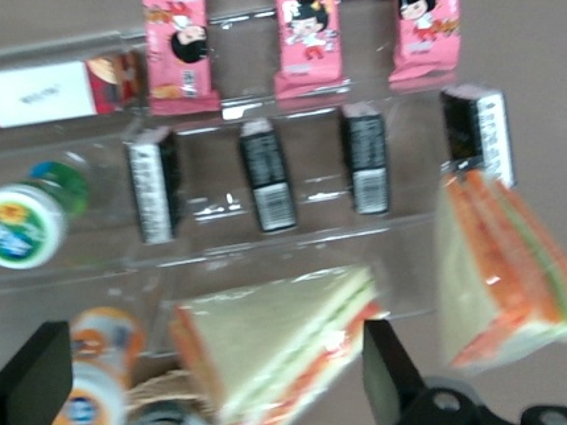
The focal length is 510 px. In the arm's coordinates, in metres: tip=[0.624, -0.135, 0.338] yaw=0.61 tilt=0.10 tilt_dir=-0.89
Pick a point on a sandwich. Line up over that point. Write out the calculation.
Sandwich: at (281, 350)
Going straight down, the gripper lands at: (238, 163)
Offset right in the image: about 0.025 m
Offset up in the image: about -0.095 m
Image right, in the arm's axes = (cos(yaw), sin(yaw)) = (cos(0.61), sin(0.61)) = (0.820, 0.573)
Image up, in the arm's axes = (-sin(yaw), cos(yaw)) = (-0.573, 0.820)
Move = offset right * image right + offset up * image up = 0.025 * (0.820, 0.573) + (-0.095) * (-0.573, 0.820) = (0.075, -0.064) m
New position = tip + move = (0.624, -0.135) + (0.075, -0.064) = (0.699, -0.199) m
Length of the move = sqrt(0.075^2 + (-0.064)^2) = 0.099 m
Lined up to begin with (within 0.02 m)? 0.099 >= 0.02, so no
